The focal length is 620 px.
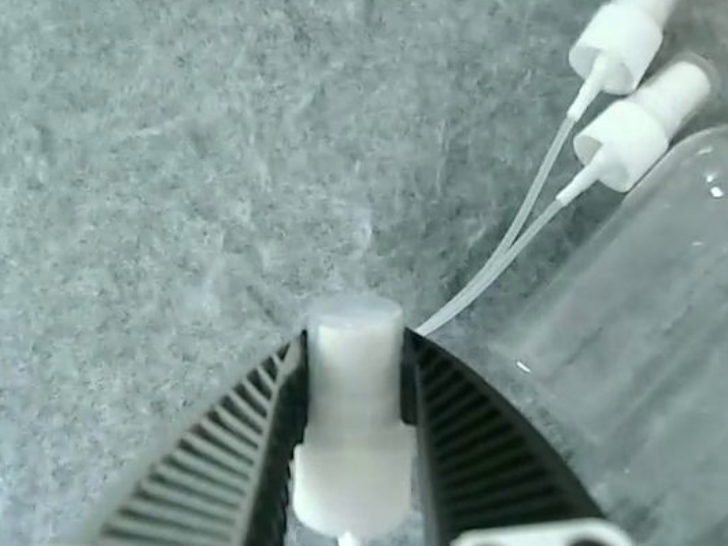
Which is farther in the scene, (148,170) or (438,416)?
(148,170)

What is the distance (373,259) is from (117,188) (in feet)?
0.31

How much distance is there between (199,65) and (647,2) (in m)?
0.15

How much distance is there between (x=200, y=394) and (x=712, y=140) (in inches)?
7.10

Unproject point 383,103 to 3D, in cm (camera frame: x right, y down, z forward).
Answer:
(0.6, -5.6, 20.6)

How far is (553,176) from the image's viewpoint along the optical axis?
0.19 meters

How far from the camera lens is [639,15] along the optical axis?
17.8 cm

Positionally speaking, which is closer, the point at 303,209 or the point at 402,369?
the point at 402,369

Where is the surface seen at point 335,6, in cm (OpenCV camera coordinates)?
(-1.0, -9.1, 21.3)

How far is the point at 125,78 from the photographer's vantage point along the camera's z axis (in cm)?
22.6

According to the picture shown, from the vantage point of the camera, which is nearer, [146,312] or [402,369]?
[402,369]

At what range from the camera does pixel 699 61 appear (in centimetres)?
18.5

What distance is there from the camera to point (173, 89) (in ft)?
0.73

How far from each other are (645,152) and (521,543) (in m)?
0.13

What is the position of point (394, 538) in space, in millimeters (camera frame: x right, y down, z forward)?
(9, 83, 192)

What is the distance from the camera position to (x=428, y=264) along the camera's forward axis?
0.20 m

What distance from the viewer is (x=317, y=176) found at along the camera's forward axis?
20.8cm

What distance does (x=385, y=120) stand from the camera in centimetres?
20.5

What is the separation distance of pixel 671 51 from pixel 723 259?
66mm

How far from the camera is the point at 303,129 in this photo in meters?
0.21

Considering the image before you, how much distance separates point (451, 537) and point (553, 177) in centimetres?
13.7
